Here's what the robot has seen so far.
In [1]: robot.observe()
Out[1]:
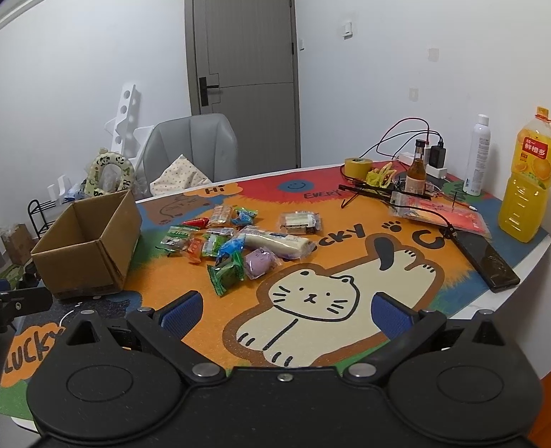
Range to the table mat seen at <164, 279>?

Approx. 38.3 centimetres.

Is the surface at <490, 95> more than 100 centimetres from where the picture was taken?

No.

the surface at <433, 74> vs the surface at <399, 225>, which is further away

The surface at <433, 74>.

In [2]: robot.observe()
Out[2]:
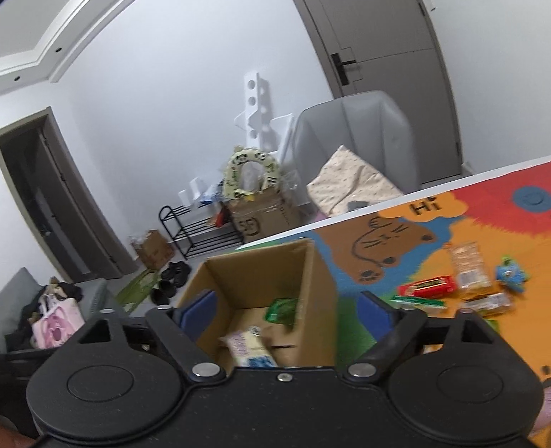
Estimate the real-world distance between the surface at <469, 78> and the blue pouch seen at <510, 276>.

Approx. 154.6 centimetres.

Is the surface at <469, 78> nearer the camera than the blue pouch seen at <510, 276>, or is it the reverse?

The blue pouch seen at <510, 276>.

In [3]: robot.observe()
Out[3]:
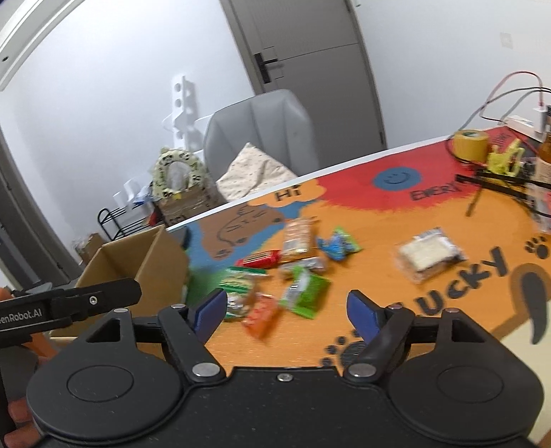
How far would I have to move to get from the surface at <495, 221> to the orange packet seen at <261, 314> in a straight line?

Approx. 33.5 centimetres.

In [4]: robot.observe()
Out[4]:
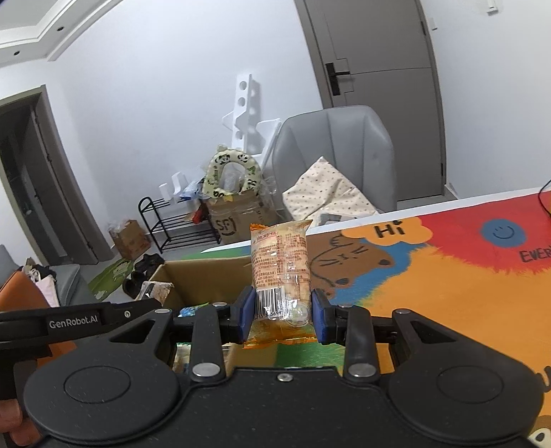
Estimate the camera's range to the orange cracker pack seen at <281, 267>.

Approx. 14.8 centimetres.

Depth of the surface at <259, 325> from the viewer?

Approx. 13.1 centimetres.

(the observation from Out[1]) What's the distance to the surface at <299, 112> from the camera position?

Approx. 206.0 centimetres.

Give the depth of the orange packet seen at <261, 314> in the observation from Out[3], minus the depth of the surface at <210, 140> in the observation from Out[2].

-160.7 centimetres.

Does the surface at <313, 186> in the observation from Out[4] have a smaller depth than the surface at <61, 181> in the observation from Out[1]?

Yes.

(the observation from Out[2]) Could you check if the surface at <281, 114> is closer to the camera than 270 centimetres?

Yes.

